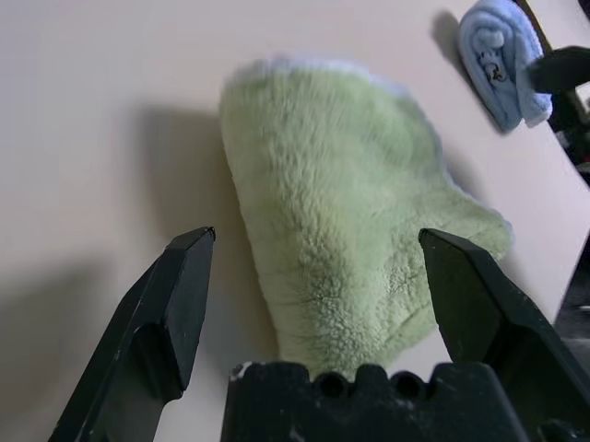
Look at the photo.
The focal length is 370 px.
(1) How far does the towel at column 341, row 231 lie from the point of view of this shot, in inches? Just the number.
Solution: 6.0
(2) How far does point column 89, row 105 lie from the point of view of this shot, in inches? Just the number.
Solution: 6.2
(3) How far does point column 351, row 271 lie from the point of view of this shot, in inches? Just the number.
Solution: 6.0
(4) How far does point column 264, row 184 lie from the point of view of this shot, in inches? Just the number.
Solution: 5.9
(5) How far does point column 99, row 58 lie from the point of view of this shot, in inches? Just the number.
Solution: 6.6
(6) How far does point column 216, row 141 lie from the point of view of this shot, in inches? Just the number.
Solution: 7.4
